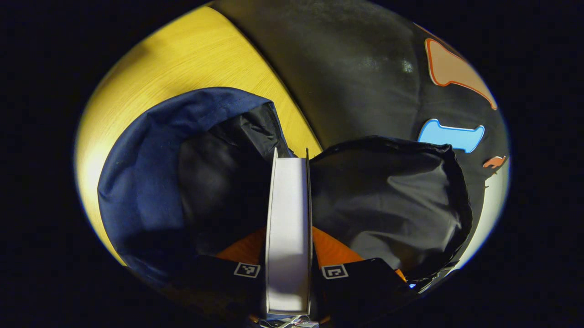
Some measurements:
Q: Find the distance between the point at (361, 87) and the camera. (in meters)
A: 0.246 meters
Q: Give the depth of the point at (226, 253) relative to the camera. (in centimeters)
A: 7.6 centimeters
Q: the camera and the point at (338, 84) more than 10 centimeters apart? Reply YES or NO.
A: YES
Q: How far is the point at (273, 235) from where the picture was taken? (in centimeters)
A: 9.2 centimeters
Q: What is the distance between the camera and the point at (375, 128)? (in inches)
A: 14.0 inches
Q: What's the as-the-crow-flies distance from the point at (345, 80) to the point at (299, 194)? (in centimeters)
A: 28.4 centimeters
